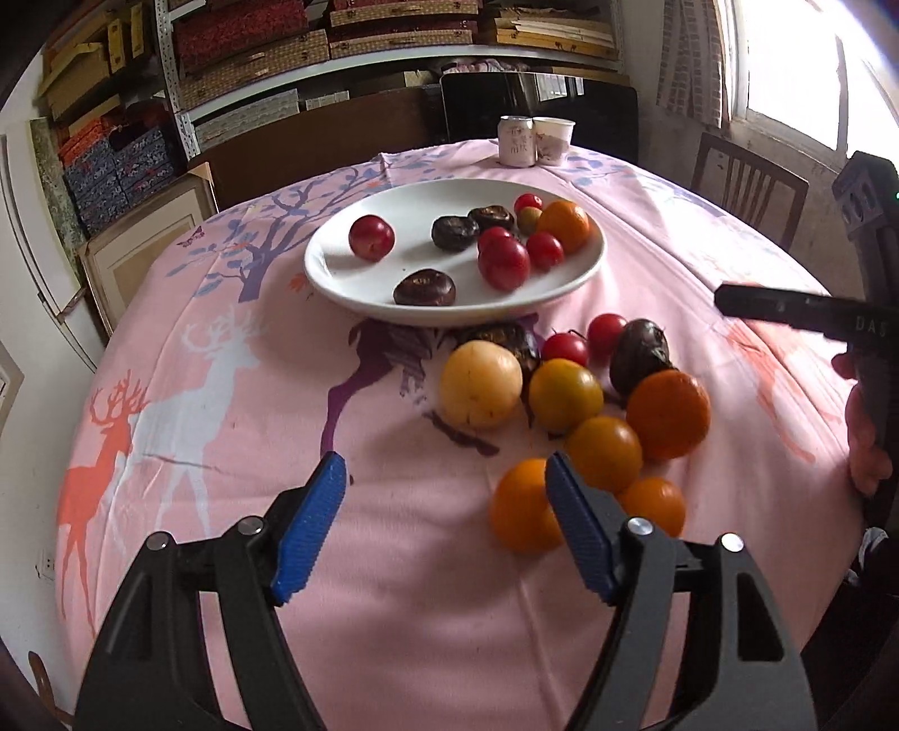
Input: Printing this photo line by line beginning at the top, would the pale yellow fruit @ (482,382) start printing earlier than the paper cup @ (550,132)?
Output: no
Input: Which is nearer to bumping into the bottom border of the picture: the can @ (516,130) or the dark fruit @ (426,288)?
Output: the dark fruit
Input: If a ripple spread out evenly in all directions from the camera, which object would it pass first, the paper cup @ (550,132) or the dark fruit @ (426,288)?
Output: the dark fruit
